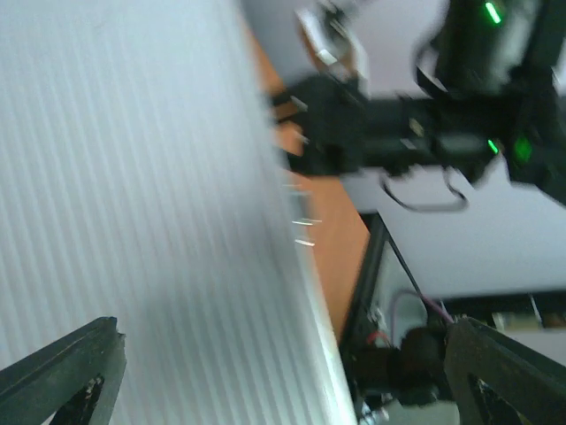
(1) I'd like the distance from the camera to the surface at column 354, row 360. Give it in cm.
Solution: 48.2
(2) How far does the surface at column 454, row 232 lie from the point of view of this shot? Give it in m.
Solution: 0.676
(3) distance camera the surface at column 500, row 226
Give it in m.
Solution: 0.631
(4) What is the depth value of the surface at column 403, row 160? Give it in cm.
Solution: 25.0
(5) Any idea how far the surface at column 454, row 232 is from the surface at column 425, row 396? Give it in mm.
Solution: 367
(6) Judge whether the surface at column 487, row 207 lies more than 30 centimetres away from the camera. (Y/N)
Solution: Y.
